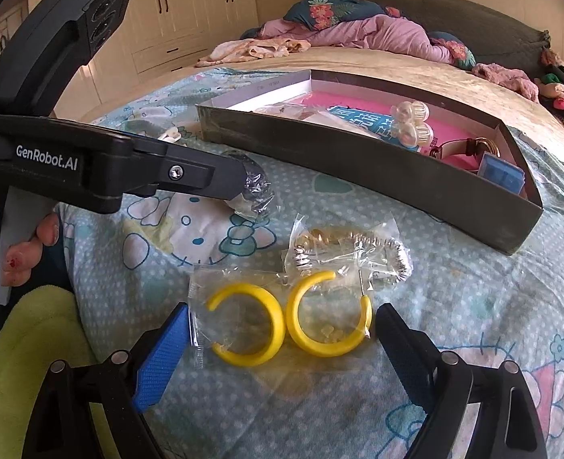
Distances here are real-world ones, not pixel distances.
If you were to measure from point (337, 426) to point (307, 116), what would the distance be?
213 mm

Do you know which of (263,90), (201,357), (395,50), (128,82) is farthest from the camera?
(128,82)

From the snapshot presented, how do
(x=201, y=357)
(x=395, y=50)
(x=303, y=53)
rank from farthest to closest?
(x=395, y=50) → (x=303, y=53) → (x=201, y=357)

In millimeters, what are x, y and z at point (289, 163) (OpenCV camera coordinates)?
(6, -53, 194)

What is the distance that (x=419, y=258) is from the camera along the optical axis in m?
0.127

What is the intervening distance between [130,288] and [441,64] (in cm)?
151.9

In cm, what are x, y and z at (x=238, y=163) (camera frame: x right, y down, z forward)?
(-2.0, -3.0, 10.7)

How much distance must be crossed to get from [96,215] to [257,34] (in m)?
1.463

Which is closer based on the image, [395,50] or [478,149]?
[478,149]

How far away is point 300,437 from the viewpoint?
2.93 inches

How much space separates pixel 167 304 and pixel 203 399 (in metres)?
0.057

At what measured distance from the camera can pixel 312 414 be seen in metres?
0.080

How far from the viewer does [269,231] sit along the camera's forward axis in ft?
0.498

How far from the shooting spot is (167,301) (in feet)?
0.405

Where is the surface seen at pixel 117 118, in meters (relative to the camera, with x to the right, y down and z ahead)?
(-0.366, -0.251, 0.421)

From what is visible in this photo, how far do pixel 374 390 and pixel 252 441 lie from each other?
5.7cm

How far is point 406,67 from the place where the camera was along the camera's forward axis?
0.616 metres

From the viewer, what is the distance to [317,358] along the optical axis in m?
0.097

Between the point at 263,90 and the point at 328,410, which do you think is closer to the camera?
the point at 328,410

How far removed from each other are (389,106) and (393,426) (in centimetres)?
35.0

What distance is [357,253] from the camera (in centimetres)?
11.5

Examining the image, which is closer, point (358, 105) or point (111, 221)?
point (111, 221)

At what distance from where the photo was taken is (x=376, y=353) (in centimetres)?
9.5
